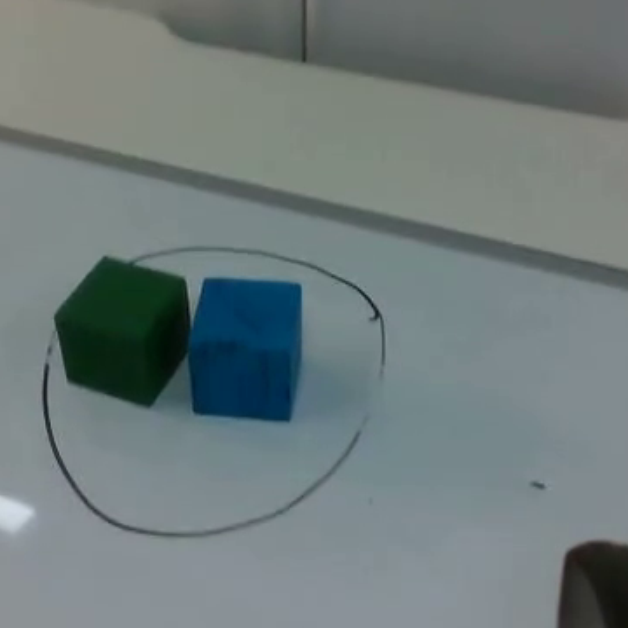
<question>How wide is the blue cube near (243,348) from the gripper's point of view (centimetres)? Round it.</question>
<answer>5 cm</answer>
